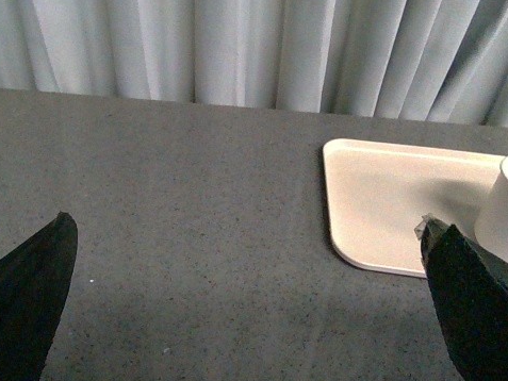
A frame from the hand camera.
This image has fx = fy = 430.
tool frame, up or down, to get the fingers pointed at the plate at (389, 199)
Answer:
down
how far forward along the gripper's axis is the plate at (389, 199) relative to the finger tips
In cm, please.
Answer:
30.6cm
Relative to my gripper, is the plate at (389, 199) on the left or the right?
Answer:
right
